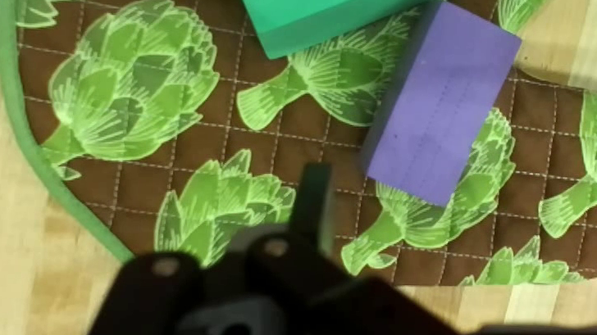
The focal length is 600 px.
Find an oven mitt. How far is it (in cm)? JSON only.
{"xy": [171, 126], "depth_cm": 26.5}
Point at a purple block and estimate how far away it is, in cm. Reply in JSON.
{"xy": [456, 65], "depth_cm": 24.1}
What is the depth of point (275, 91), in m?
0.271
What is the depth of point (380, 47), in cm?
27.4
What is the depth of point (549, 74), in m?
0.311
